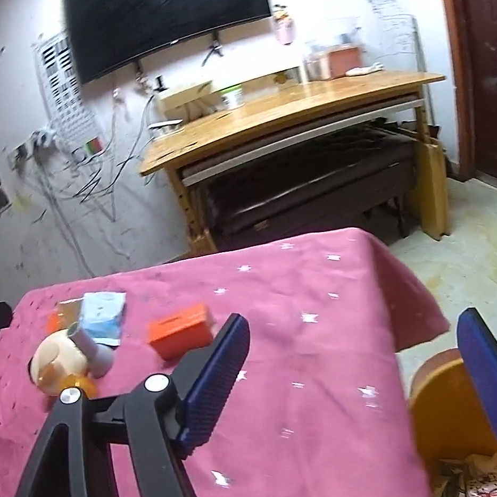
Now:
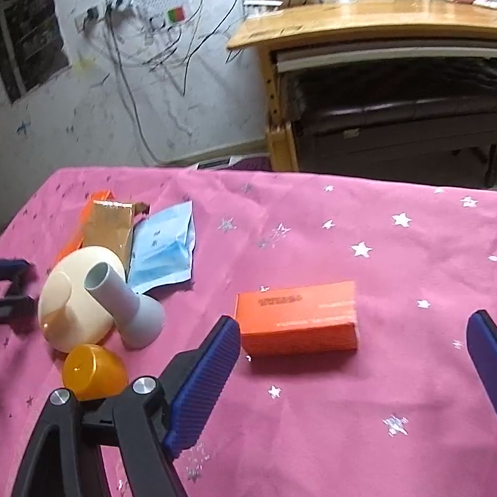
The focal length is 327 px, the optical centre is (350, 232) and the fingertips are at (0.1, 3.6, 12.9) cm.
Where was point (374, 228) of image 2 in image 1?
[229, 278]
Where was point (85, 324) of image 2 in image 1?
[69, 367]
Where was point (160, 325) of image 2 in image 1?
[112, 361]
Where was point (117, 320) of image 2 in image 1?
[88, 358]
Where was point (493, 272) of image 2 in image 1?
[298, 282]
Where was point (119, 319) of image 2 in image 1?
[89, 356]
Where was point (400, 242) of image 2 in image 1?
[243, 281]
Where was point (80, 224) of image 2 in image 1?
[53, 320]
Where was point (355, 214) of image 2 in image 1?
[219, 273]
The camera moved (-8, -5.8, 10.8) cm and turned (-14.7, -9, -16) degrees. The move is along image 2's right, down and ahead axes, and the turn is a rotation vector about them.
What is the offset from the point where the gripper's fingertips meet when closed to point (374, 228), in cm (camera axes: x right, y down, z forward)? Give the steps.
Match in image 1: (229, 278)
Lens distortion: too large to triangulate
Depth by eye ≈ 19.7 cm
Right of the camera = (x - centre x) · depth / focal length = (374 - 350) · 19.7 / 327 = 1.4 cm
Down from the camera = (y - centre y) · depth / focal length = (228 - 232) · 19.7 / 327 = -0.2 cm
From the fingertips = (right, down, depth) - fingertips = (1.4, -0.2, 19.7) - (0.1, 3.6, 12.9) = (1.3, -3.8, 6.8) cm
Between the fingers? no
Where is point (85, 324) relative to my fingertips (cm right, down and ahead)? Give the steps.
Match in image 1: (69, 367)
Lens distortion: large, but it mostly cancels out here
Corrected for the turn = (69, 367) rotated by (14.7, 9, 16) degrees = (145, 206)
Disparity in y = 206 - 324 = -118 px
Pixels from centre = 206 - 232 = -26 px
Depth = (focal length · move down - pixels from centre · move ahead) / disparity = (327 · (-5.8) - (-26) · 10.8) / (-118) = (-1896.6 - (-280.8)) / (-118) = -1615.8 / (-118) = 13.7 cm
Right of the camera ≈ -15.4 cm
Down from the camera ≈ 5.3 cm
From the fingertips = (right, down, depth) - fingertips = (-15.4, 5.3, 13.7) - (0.1, 3.6, 12.9) = (-15.5, 1.7, 0.8) cm
Between the fingers? no
